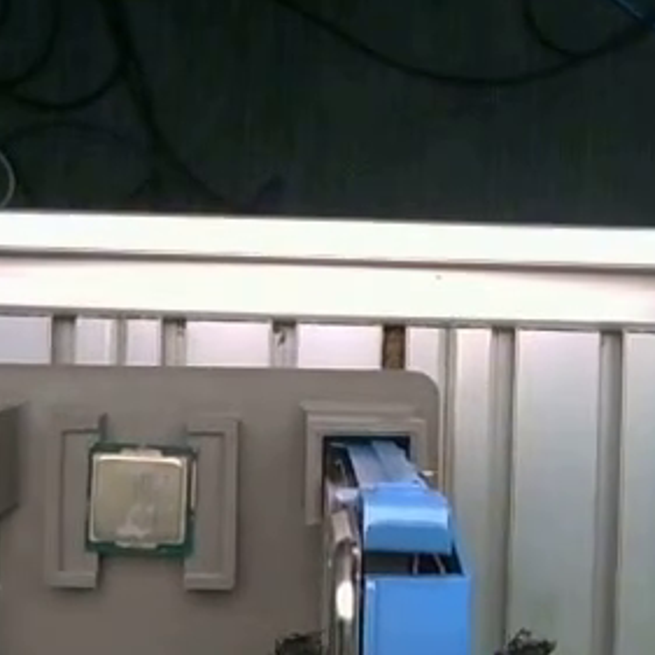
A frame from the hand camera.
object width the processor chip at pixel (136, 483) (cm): 3
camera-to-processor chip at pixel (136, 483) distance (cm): 31
